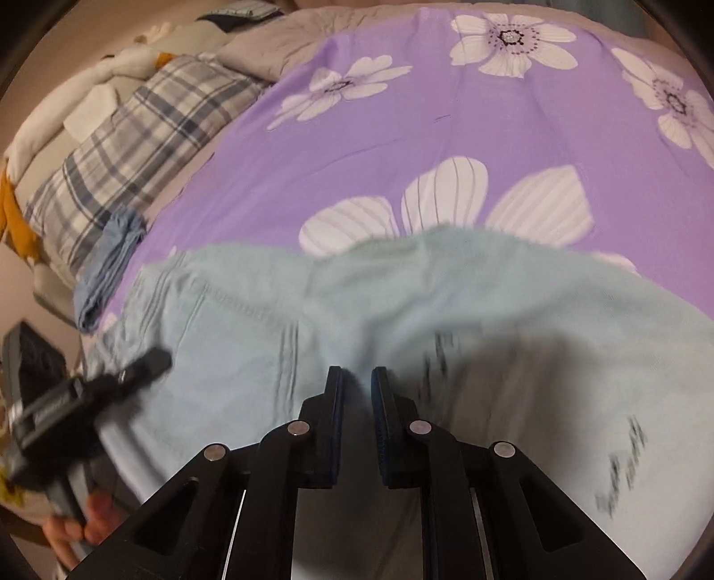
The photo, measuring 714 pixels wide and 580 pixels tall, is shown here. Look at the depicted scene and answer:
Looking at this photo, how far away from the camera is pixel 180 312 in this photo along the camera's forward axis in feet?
0.677

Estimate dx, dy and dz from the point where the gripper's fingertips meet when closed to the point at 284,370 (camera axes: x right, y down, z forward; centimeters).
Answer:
(-4.0, -0.3, 1.4)

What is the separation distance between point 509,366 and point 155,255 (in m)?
0.384

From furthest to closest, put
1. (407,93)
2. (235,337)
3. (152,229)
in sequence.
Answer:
1. (152,229)
2. (407,93)
3. (235,337)

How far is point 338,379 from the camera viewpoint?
0.112 metres

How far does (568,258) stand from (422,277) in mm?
73

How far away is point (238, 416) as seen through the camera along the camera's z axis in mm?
134

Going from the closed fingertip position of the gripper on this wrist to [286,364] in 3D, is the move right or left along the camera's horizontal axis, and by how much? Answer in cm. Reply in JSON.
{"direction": "left", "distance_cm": 3.9}

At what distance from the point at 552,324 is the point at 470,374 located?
0.042m

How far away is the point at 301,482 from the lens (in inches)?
2.59

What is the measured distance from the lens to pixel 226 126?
50.9cm

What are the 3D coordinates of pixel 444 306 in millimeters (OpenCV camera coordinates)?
(40, 0, 121)

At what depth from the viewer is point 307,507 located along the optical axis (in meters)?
0.099

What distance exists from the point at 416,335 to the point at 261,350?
9.1cm

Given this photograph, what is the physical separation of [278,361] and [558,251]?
0.507 ft

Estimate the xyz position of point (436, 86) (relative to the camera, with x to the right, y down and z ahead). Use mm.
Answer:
(100, -276, 251)

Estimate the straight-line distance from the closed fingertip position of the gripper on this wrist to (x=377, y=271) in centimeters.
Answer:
5.7

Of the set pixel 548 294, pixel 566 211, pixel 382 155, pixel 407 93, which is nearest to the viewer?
pixel 548 294

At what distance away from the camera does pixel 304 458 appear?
71 mm

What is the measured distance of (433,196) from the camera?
0.519 feet

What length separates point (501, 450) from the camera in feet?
0.212

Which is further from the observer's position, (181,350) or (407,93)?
(407,93)

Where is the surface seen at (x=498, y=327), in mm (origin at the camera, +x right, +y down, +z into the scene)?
(61, 9, 106)

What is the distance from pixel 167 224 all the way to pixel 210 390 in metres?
0.304

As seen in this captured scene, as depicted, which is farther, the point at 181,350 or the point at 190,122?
the point at 190,122

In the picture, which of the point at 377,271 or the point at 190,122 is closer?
the point at 377,271

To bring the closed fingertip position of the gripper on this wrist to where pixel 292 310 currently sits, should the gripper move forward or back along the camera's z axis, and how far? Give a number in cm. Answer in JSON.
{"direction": "forward", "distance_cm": 2.9}
